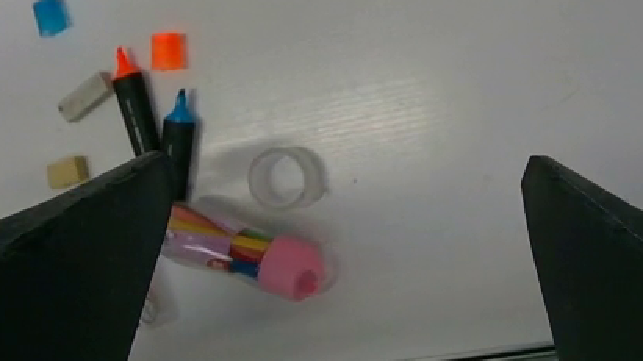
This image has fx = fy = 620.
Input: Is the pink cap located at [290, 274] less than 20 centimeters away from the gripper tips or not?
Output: Nope.
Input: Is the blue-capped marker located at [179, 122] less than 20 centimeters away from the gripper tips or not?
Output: Nope.
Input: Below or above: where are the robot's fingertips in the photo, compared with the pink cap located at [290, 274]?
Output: Above.
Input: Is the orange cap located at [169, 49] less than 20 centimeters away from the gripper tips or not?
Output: Nope.
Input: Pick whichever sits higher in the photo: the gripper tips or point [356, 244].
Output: The gripper tips.
